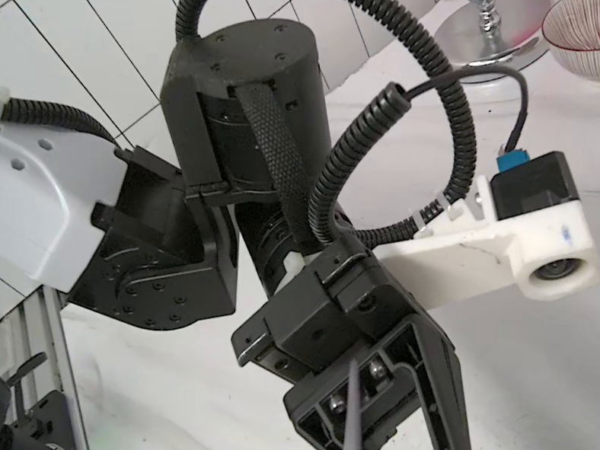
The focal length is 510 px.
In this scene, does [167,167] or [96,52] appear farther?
[96,52]

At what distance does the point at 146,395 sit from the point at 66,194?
30.2 cm

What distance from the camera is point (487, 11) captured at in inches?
23.33

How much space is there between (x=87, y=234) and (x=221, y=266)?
0.062 meters

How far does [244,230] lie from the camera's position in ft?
0.900

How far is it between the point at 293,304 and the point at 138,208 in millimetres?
104

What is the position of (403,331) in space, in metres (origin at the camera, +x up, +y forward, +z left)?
(-0.038, 0.190, -0.040)

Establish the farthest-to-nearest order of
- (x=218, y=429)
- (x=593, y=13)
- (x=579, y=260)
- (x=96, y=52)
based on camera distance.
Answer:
(x=96, y=52), (x=593, y=13), (x=218, y=429), (x=579, y=260)

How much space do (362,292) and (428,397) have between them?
44 millimetres

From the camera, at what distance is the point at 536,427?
0.308m

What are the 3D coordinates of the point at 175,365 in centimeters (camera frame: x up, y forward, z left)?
(-12.8, 49.9, 11.7)

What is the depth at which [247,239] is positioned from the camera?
0.272 m

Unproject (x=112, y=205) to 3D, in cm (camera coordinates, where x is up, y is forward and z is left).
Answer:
(0.7, 25.1, 8.6)

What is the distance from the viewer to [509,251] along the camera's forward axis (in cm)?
19.2

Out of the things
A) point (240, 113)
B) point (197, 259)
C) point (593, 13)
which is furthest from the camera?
point (593, 13)

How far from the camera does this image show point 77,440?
0.489 m

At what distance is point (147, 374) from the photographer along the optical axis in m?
0.510

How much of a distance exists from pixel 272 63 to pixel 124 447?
1.240 feet

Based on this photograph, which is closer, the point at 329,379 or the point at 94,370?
the point at 329,379

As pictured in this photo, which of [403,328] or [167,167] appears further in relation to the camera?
[167,167]

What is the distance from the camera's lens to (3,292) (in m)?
0.692

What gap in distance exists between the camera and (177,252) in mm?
256

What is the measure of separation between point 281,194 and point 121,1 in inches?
19.97
